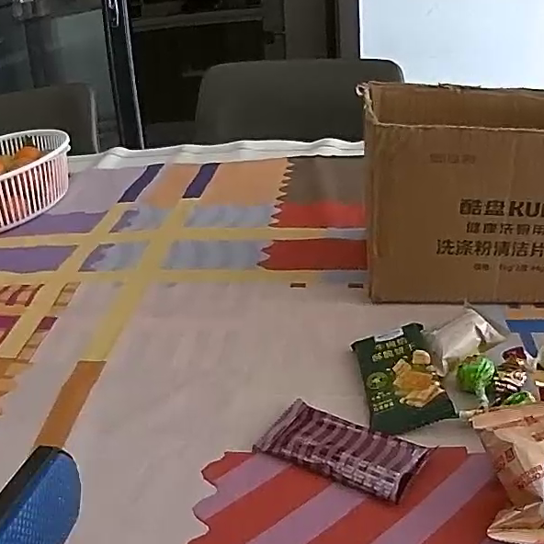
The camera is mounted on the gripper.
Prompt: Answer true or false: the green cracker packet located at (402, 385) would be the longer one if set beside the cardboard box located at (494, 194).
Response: false

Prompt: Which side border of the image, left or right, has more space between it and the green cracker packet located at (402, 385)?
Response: left

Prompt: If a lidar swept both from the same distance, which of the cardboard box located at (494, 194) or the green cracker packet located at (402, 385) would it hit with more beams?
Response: the cardboard box

